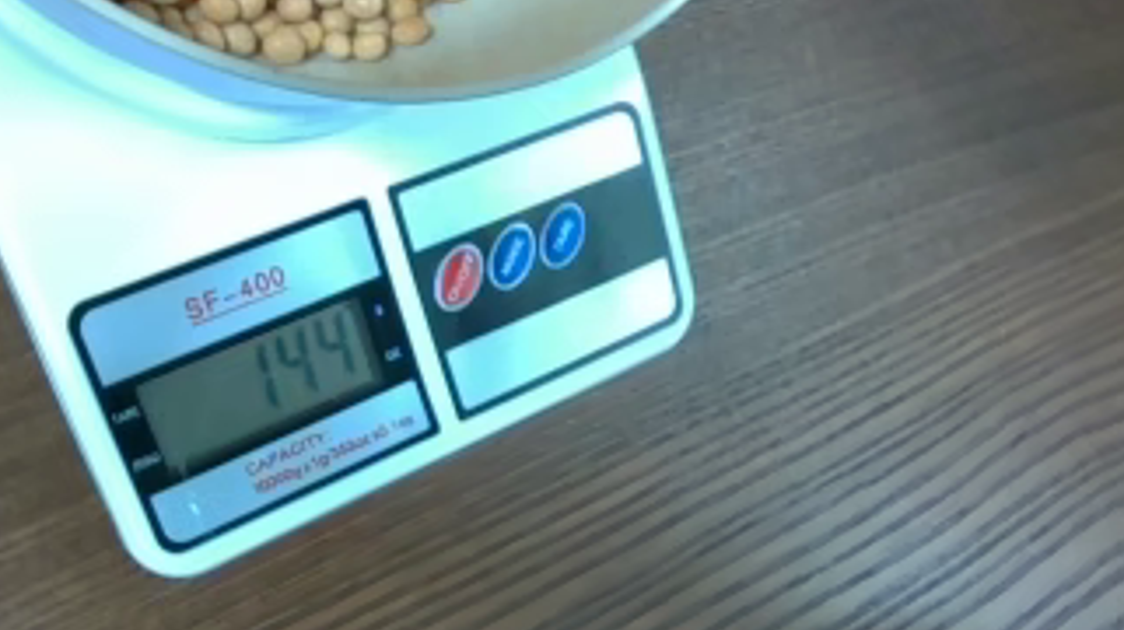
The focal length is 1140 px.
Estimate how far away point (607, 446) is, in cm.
29.9
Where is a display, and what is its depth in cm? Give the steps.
Location: (229, 400)
Endpoints: (156, 432), (369, 343)
Span in pixels = √((369 - 156)² + (432 - 343)²) = 231 px
Physical span ≈ 5.0 cm
Depth = focal length · physical span / span in pixels = 1140 · 5.0 / 231 = 24.7 cm
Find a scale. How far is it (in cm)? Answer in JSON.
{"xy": [330, 281], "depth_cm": 24.4}
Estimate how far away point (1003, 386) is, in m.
0.357
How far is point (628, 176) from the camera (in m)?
0.273
